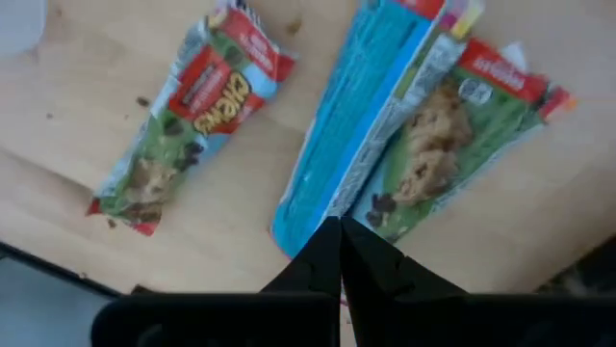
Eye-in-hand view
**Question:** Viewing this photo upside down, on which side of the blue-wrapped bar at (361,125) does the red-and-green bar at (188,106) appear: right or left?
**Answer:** Right.

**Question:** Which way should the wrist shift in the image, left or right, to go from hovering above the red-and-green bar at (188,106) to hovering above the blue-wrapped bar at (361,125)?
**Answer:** Right.

